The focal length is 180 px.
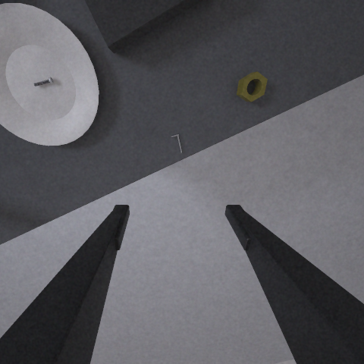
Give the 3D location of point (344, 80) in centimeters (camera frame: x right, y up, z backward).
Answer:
(23.1, 14.8, -29.5)

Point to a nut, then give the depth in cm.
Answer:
(257, 88), 27.0 cm

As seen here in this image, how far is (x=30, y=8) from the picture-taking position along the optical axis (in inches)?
7.09

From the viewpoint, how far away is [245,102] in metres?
0.285

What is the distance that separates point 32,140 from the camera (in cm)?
23.8

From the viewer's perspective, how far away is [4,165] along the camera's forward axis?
0.859 ft

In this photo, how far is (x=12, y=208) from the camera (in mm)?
296

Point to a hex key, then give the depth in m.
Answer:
(178, 140), 0.289 m

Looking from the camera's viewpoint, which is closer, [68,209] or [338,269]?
[68,209]

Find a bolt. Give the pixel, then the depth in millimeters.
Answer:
(44, 82), 218 millimeters

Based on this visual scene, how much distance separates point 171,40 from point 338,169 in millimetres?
1770

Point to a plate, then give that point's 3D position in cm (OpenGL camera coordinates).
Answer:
(25, 60), at (-20.5, 15.8, -20.8)

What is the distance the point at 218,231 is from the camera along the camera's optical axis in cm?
165.9

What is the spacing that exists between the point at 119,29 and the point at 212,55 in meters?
0.124

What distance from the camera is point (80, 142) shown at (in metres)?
0.268

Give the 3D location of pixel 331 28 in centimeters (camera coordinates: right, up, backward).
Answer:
(19.0, 20.0, -26.1)

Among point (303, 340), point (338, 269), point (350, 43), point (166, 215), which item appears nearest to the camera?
point (303, 340)

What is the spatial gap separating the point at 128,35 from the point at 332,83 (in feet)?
0.969

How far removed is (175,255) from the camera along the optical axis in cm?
172.0
